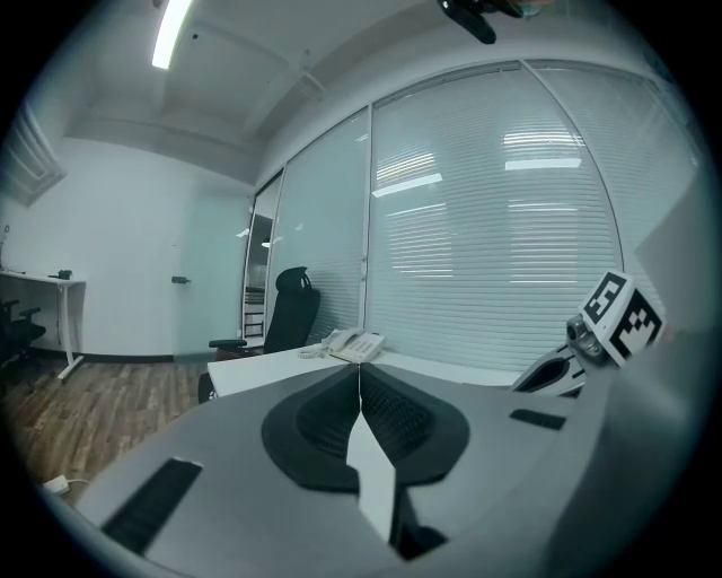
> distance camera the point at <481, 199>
approximately 55.7 centimeters
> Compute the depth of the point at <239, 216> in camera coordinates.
approximately 204.6 centimeters
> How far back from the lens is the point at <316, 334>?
approximately 106.9 centimeters
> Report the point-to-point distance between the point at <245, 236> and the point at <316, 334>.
approximately 203.2 centimeters
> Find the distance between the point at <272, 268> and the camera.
approximately 149.7 centimeters
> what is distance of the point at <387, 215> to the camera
approximately 80.9 centimeters
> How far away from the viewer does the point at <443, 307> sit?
approximately 62.7 centimeters
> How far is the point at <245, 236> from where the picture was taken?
approximately 214.2 centimeters
